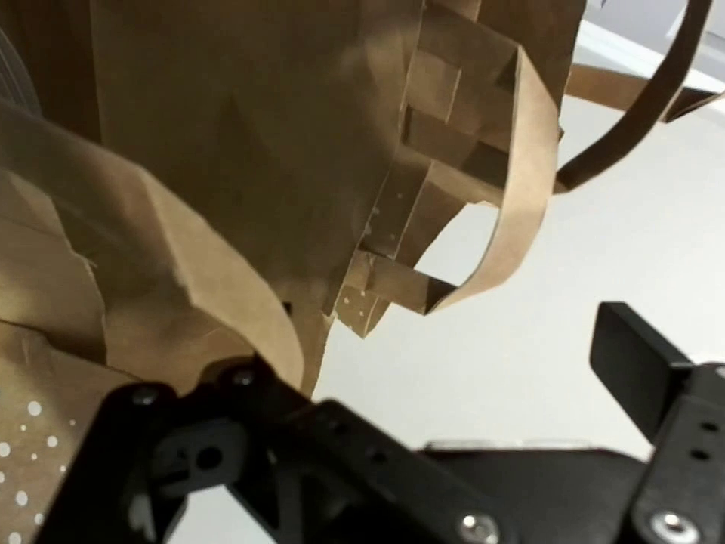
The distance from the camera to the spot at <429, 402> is 59 centimetres.
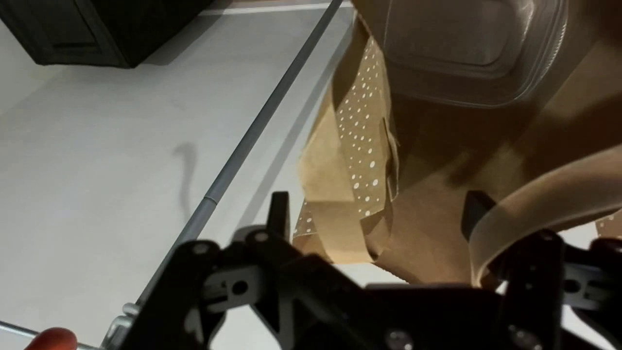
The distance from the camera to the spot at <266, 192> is 83 centimetres.
